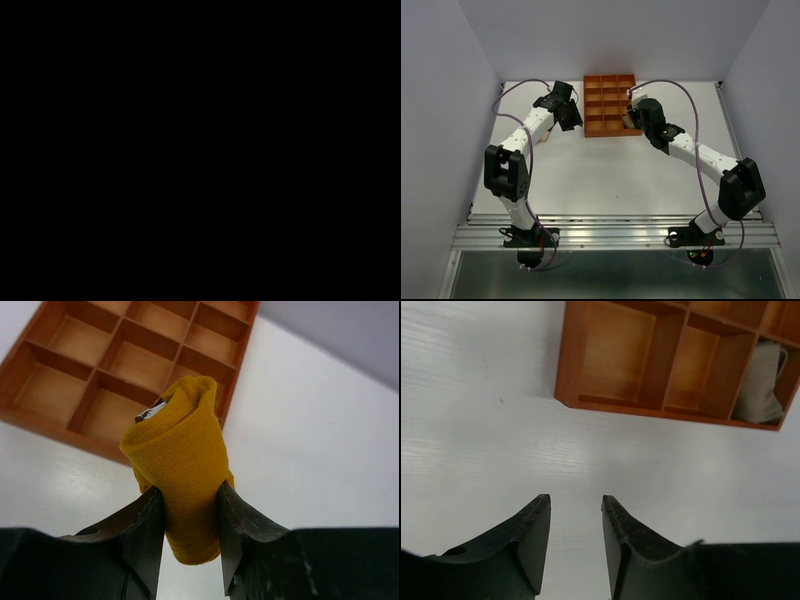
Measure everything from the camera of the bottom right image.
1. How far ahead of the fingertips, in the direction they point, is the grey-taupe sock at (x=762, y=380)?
0.159 metres
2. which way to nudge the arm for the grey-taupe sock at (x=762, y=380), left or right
Right
